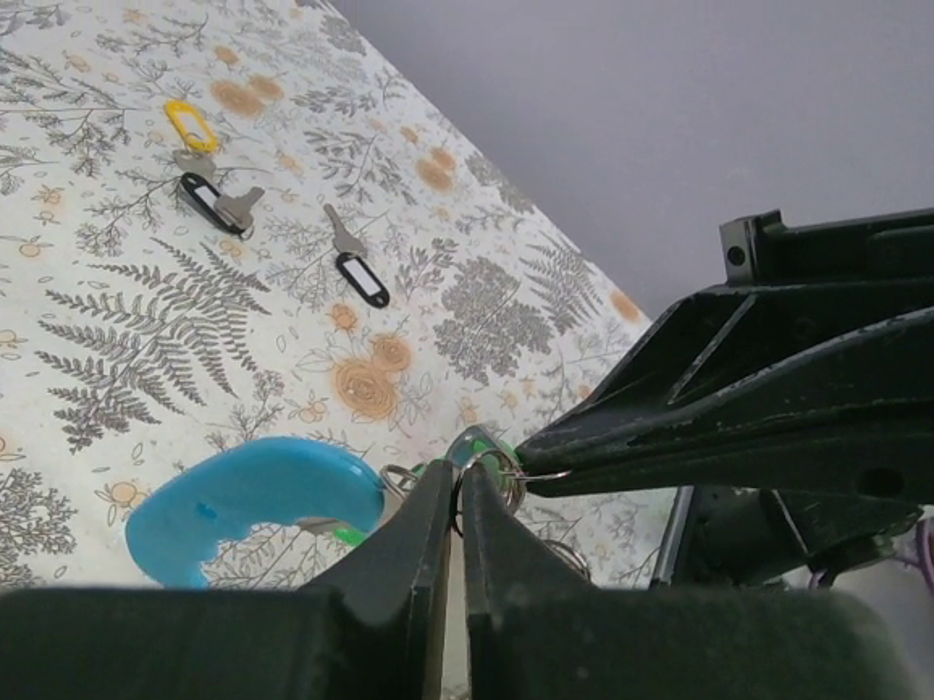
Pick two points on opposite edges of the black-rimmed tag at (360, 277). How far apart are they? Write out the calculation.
Actual span: about 4.7 cm
Endpoints: (342, 254), (383, 306)
Apparent span = sqrt((383 - 342)^2 + (306 - 254)^2) = 66 px
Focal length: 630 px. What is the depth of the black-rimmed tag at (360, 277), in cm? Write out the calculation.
Depth = focal length * actual span / apparent span = 630 * 4.7 / 66 = 44.9 cm
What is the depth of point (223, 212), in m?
0.39
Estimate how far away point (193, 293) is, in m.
0.35
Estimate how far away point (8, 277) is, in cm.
29.5
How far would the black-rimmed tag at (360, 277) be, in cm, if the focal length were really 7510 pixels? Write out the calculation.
Depth = focal length * actual span / apparent span = 7510 * 4.7 / 66 = 534.8 cm
